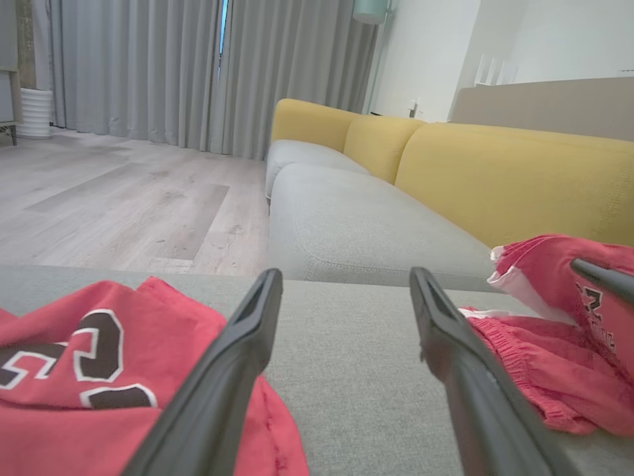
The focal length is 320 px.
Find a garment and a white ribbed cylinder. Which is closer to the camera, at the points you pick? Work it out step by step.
Garment: pixel (588, 357), depth ≈ 27.1 cm
White ribbed cylinder: pixel (34, 129), depth ≈ 231.3 cm
Comparison: 27.1 < 231.3
Closer: garment
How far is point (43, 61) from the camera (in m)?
2.645
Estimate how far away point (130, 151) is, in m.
2.622
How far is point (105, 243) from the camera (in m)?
1.147
